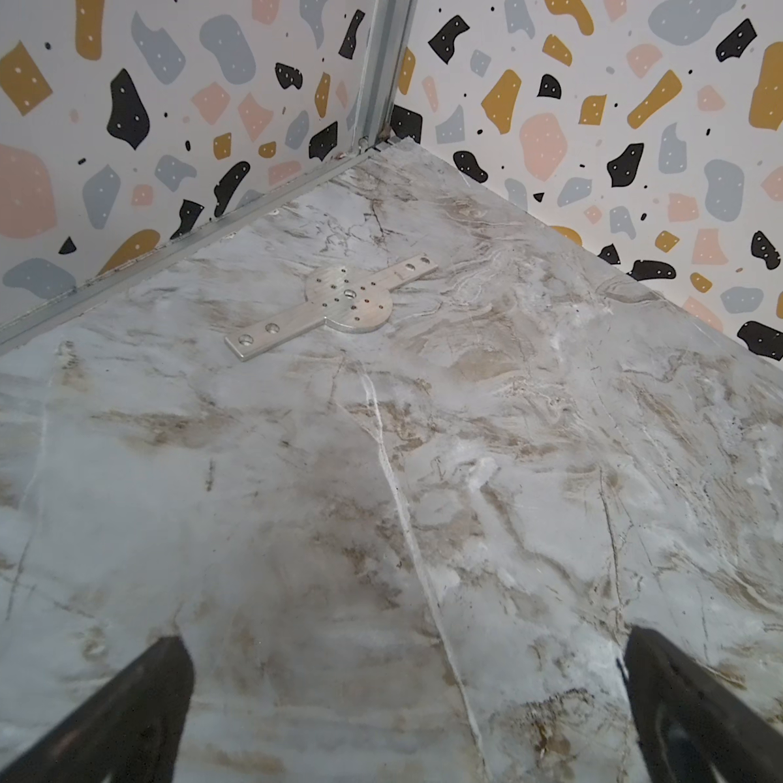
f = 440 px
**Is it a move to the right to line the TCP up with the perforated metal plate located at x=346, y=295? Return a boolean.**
false

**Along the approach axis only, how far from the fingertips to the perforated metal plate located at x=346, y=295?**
Something like 27.2 cm.

